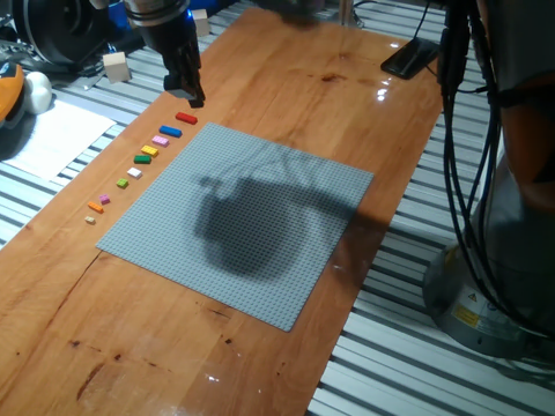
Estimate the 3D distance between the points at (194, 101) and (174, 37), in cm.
12.3
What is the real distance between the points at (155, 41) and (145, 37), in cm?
1.9
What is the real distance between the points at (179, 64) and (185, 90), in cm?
3.8
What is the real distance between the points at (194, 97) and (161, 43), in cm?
11.7
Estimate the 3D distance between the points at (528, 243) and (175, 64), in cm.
52.0
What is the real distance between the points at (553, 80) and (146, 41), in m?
0.504
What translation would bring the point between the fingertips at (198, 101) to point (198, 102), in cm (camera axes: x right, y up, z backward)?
0.3, -0.7, 2.4
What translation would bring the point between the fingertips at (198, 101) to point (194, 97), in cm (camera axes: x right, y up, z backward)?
-0.1, -0.2, 3.4
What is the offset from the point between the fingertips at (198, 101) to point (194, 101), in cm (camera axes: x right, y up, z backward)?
-0.1, -0.7, 3.5
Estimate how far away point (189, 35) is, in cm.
72.5
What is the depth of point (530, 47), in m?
0.473
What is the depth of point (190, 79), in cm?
78.3
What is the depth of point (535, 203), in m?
0.526
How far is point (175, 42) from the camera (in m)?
0.718
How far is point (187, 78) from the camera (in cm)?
78.2
